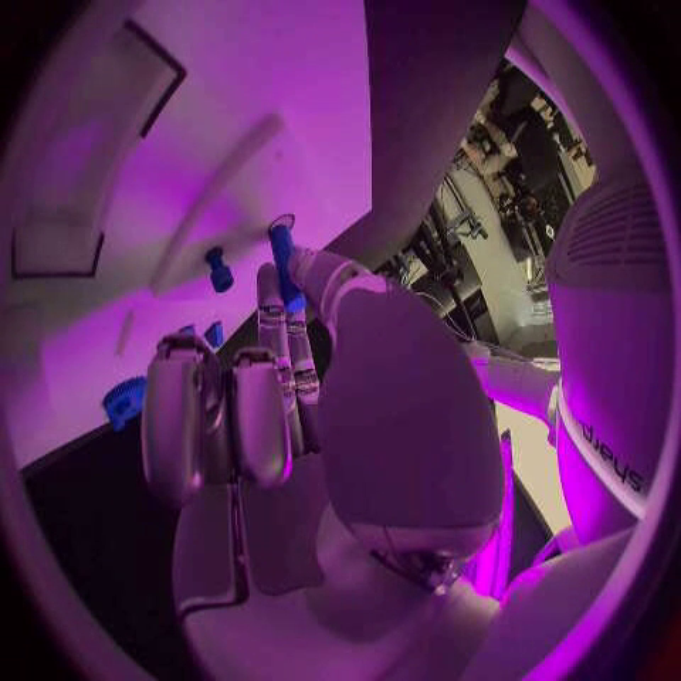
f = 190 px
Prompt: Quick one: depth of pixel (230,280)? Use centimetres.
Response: Its depth is about 10.1 centimetres.

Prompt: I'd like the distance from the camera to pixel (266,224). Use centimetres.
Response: Somewhere near 11.3 centimetres.

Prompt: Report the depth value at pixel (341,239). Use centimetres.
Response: About 22.9 centimetres from the camera.

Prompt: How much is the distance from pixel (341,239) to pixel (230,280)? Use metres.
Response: About 0.164 metres, straight-line.

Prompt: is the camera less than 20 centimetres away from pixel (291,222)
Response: yes

